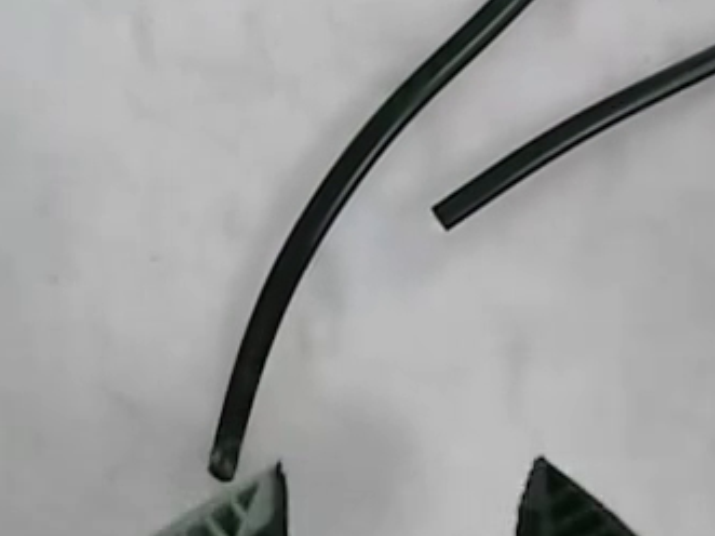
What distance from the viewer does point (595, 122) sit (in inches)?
5.39

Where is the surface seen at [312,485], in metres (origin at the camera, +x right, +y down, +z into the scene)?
(-0.007, 0.032, 0.143)

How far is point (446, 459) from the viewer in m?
0.140

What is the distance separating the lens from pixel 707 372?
13.6 centimetres

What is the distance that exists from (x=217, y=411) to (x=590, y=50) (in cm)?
7.4

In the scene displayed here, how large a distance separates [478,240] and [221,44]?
48 mm

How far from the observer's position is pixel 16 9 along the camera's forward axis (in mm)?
153

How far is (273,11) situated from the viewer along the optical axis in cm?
14.7

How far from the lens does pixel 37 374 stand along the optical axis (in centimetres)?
15.0

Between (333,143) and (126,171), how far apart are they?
32mm

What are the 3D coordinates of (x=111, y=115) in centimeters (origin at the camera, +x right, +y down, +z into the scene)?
(-3.8, -2.3, 15.0)

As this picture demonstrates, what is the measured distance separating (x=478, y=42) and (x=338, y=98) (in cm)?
2.1

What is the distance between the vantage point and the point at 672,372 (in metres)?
0.136

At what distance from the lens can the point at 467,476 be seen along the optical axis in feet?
0.459

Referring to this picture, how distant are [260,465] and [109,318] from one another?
0.032m

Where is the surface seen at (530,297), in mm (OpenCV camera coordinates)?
(24, 4, 140)

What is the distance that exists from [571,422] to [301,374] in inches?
1.54

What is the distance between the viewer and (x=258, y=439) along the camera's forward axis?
14.4cm
